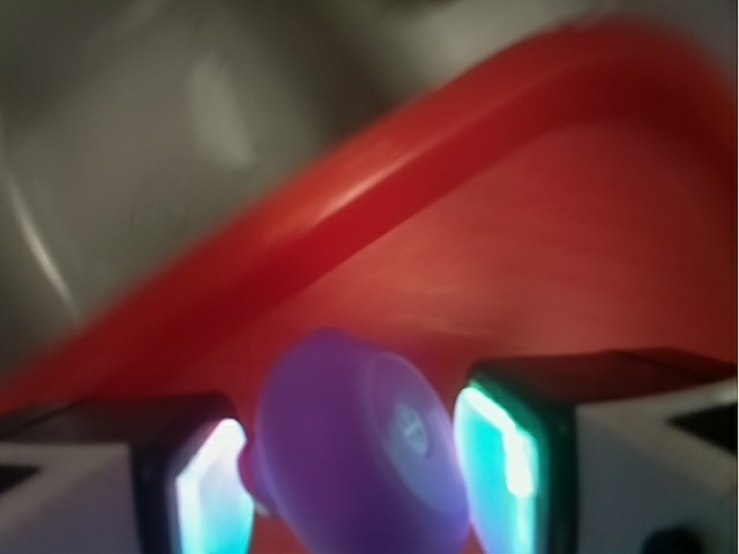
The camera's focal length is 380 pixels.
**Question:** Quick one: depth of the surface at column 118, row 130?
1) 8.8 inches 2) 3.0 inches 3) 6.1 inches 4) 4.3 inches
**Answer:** 3

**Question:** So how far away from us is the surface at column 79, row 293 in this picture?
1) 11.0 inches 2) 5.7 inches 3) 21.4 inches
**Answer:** 2

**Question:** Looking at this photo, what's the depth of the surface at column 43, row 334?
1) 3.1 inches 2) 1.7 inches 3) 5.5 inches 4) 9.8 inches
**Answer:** 3

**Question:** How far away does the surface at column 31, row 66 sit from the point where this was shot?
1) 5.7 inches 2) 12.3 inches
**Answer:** 1

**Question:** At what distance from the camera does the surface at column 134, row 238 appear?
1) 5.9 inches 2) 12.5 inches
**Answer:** 1

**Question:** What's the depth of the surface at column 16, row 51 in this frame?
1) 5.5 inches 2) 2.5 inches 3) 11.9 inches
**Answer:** 1

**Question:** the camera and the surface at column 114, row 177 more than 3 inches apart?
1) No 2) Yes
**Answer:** 2

